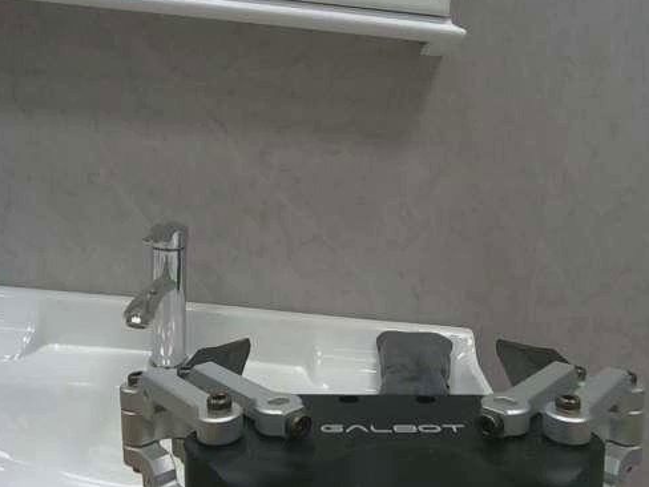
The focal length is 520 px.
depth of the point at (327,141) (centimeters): 68
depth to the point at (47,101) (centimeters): 68
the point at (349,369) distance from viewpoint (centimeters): 68
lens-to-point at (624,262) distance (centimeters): 70
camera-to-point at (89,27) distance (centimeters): 65
